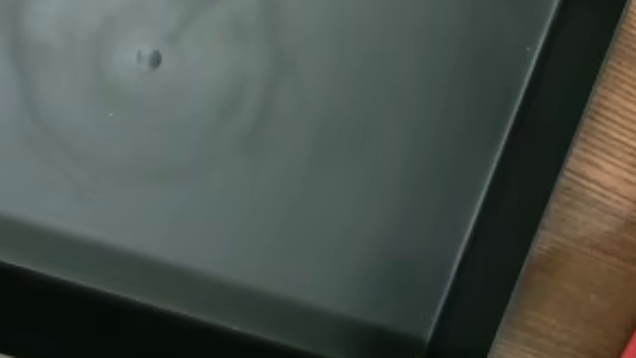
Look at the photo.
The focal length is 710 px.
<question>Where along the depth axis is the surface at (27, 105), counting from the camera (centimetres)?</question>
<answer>25.4</answer>
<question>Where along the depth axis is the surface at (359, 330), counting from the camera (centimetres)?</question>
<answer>26.3</answer>
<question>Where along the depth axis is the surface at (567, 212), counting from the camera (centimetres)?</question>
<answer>25.3</answer>
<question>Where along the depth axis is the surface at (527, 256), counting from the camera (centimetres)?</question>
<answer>21.4</answer>
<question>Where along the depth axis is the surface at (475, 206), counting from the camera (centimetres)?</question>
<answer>25.2</answer>
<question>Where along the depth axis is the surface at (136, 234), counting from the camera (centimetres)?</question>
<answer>26.1</answer>
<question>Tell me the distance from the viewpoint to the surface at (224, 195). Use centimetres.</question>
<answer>25.6</answer>
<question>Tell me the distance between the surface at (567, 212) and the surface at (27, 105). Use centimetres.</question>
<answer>19.0</answer>
